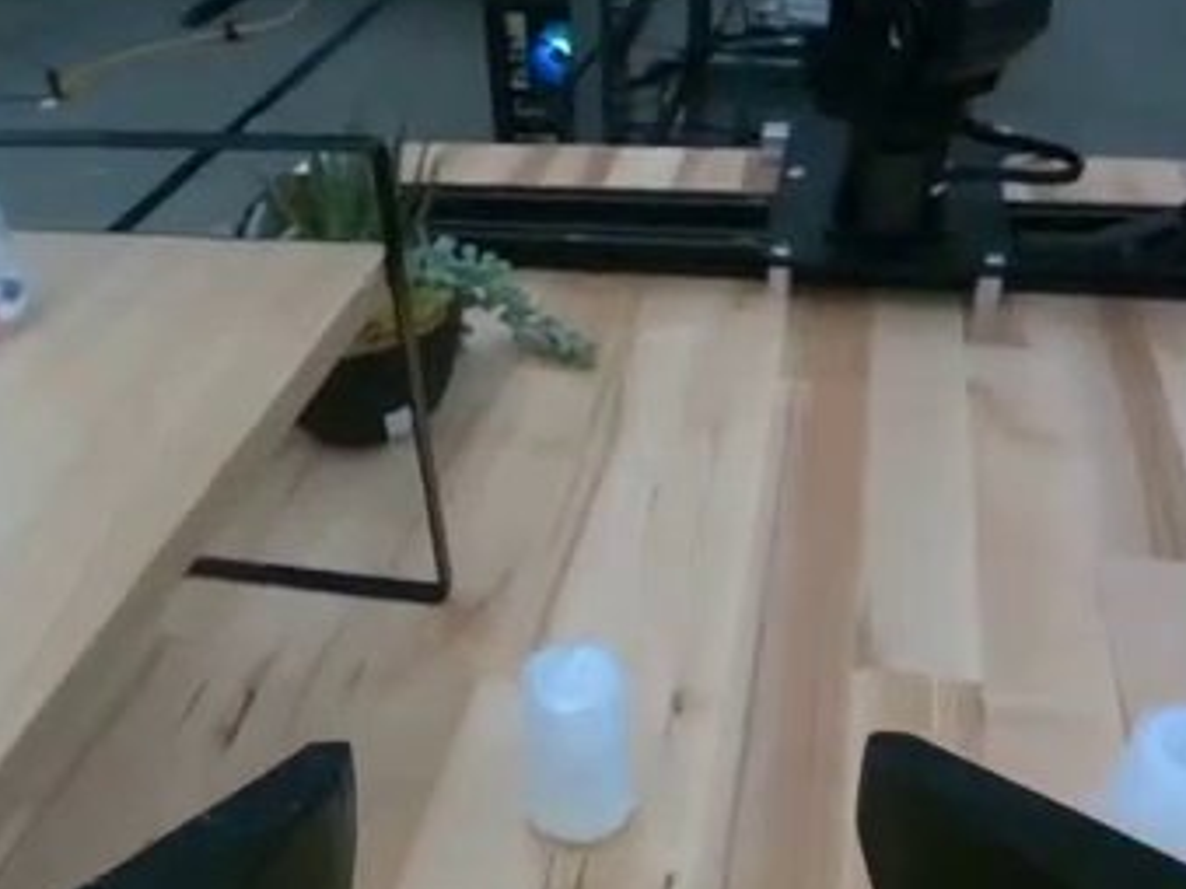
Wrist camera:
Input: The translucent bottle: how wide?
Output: 3 centimeters
